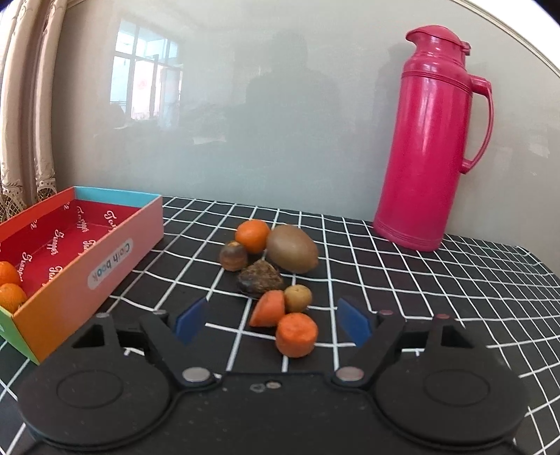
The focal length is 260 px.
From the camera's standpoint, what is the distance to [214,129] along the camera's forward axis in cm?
45.7

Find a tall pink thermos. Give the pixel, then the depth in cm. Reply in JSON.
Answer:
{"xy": [432, 140], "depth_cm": 31.7}

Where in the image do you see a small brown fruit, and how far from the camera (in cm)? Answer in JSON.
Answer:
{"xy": [232, 257], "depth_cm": 27.3}

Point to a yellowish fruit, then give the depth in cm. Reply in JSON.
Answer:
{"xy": [298, 296], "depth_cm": 21.6}

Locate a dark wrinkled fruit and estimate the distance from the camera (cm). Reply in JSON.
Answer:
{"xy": [260, 278], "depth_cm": 23.4}

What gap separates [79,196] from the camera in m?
0.309

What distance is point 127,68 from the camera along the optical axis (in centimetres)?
40.9

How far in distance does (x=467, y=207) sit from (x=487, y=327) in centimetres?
34.7

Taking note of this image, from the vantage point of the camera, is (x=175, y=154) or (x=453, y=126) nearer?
(x=453, y=126)

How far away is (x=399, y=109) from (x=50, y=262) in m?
0.543

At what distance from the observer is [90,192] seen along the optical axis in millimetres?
307

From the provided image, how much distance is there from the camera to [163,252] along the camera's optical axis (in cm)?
29.3

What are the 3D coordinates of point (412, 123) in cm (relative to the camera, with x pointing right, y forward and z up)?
(21.3, 33.0, 17.6)

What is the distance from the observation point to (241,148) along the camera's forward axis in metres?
0.468

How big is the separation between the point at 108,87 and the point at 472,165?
2.417ft

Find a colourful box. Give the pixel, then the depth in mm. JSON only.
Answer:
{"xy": [115, 259], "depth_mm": 213}

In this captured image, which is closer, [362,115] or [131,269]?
[131,269]

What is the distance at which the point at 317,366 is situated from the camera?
0.575 ft

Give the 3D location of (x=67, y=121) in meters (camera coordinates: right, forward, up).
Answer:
(-0.531, 0.463, 0.301)

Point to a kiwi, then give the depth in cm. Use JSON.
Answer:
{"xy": [292, 249], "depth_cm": 26.9}

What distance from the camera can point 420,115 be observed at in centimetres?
31.5

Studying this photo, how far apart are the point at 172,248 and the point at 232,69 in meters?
0.344

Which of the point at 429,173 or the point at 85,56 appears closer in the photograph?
the point at 429,173
